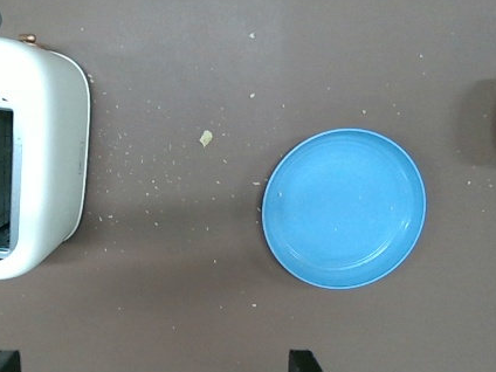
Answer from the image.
(1) The toaster is the target. Which way does the blue plate at (x=343, y=207) have to move in the image to reach it, right or left?
Solution: left
(2) The blue plate at (x=343, y=207) narrower than 100 millimetres?
Solution: no
(3) Down or up in the picture: which way must the toaster go to end up at the blue plate at (x=343, y=207)?
Solution: down
